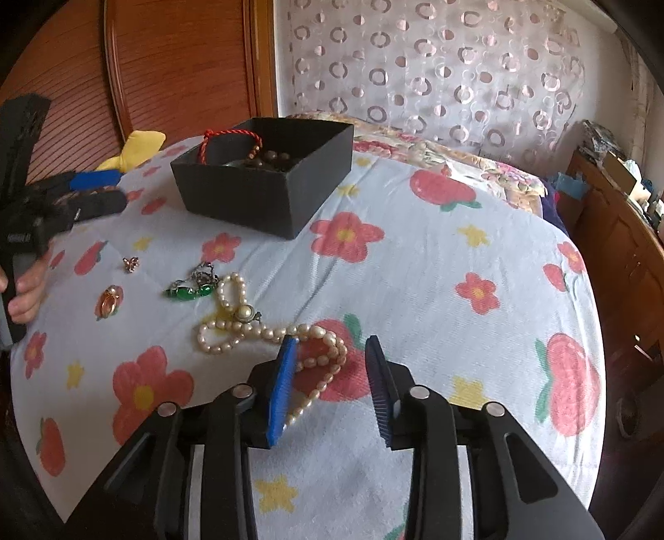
Q: Which has the larger depth value, pixel 245,141 or pixel 474,294?
A: pixel 245,141
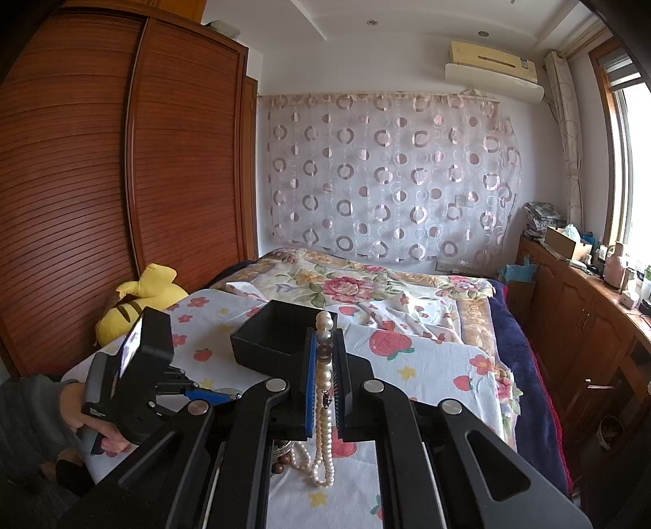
Q: Which has the larger depth value, pixel 436,307 or pixel 477,382?
A: pixel 436,307
